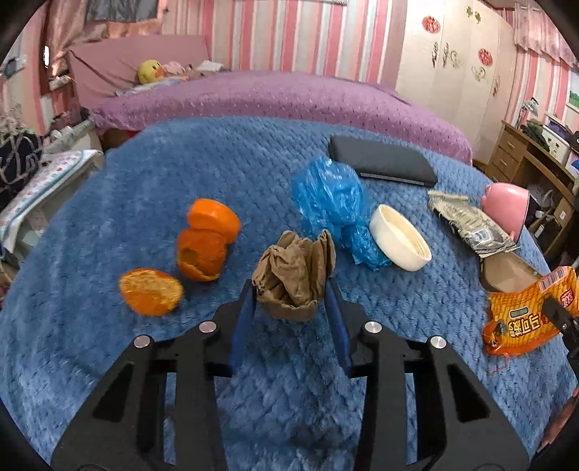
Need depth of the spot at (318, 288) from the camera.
11.1 centimetres, roughly.
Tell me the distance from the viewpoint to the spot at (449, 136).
The camera is 74.0 centimetres from the spot at (449, 136).
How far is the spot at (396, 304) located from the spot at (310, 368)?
roughly 7.5 centimetres
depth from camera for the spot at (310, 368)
Looks like 10.6 centimetres.
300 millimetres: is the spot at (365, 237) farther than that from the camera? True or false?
False.
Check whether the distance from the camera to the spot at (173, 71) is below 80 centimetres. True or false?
False.
